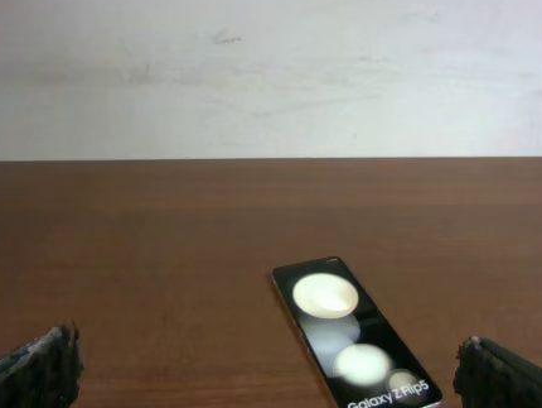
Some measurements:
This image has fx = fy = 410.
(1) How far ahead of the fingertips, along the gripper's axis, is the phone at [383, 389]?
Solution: 4.9 inches.
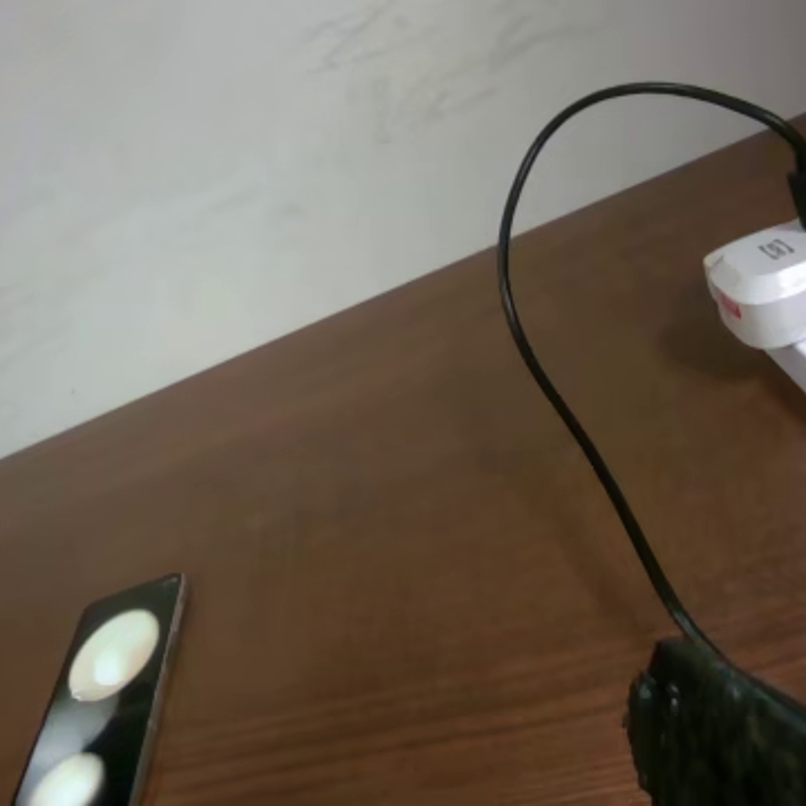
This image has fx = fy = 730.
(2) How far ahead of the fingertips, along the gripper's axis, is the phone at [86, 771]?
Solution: 6.1 inches.
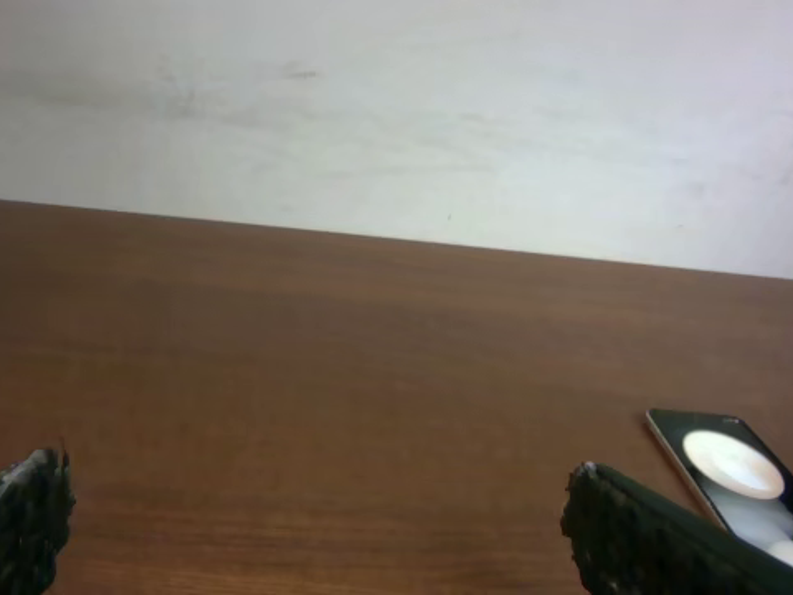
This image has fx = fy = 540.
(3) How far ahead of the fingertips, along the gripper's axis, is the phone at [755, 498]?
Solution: 6.6 inches.
